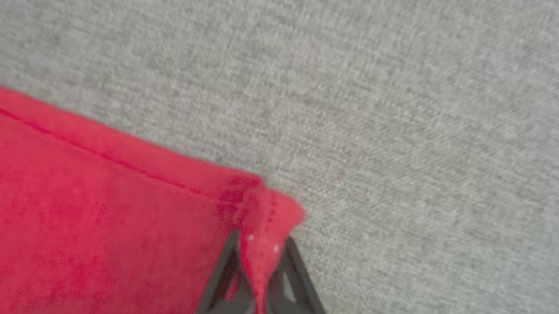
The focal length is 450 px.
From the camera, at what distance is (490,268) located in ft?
0.354

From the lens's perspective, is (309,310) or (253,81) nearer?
(309,310)

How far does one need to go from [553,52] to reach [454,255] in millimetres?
55

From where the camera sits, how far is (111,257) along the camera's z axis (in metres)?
0.094

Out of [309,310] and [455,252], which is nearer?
[309,310]

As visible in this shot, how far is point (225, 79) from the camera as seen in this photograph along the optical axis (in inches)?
4.08

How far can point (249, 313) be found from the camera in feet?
0.247

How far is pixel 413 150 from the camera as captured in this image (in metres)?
0.108

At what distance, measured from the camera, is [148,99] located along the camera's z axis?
101mm

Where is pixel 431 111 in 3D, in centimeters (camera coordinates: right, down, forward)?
(3.5, -1.0, 11.0)

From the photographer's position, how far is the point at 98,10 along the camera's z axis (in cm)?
10.1

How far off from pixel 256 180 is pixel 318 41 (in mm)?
35

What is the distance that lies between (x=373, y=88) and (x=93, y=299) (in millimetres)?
79

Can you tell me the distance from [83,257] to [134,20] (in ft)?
0.176

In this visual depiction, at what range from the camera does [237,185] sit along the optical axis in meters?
0.100

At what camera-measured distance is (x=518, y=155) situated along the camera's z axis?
111 mm

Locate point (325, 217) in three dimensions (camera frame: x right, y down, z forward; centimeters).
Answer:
(1.0, 1.4, 10.4)

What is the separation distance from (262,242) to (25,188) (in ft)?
0.172

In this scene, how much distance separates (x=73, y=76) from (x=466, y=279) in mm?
101

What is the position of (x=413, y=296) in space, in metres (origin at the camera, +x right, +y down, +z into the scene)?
(0.031, 0.032, 0.105)

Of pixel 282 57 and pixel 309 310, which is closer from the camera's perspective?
pixel 309 310
